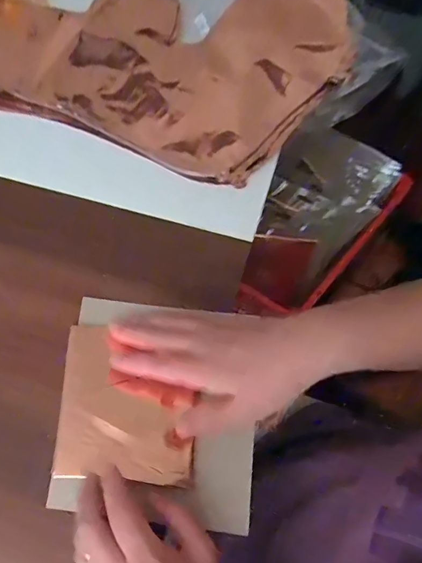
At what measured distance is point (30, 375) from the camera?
32.7cm

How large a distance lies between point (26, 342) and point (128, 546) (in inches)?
8.37

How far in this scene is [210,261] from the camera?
0.414 metres

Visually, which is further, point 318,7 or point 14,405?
point 318,7

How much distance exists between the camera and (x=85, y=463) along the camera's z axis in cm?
27.7

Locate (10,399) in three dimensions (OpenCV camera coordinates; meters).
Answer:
(-0.182, 0.103, 0.314)

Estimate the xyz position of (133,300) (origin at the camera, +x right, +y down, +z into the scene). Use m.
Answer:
(-0.078, 0.022, 0.379)

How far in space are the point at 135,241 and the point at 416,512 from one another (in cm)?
31.4

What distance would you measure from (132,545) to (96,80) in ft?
1.648

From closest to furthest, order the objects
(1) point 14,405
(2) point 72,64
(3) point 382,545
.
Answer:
(3) point 382,545 → (1) point 14,405 → (2) point 72,64

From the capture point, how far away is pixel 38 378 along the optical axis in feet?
1.070

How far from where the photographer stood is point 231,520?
11.27 inches

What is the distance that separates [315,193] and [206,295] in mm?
514

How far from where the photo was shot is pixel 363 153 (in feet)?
2.926

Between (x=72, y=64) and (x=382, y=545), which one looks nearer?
(x=382, y=545)

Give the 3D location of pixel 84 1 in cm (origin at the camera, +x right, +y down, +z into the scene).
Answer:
(-16.9, -31.0, 58.3)

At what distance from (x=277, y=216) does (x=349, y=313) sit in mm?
497

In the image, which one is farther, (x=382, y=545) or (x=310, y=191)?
(x=310, y=191)

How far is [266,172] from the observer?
0.538m

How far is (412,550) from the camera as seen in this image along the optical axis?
208 mm

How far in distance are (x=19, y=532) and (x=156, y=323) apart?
21.5 cm

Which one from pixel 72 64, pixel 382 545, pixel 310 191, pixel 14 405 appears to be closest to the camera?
pixel 382 545

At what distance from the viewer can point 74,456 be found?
11.00 inches
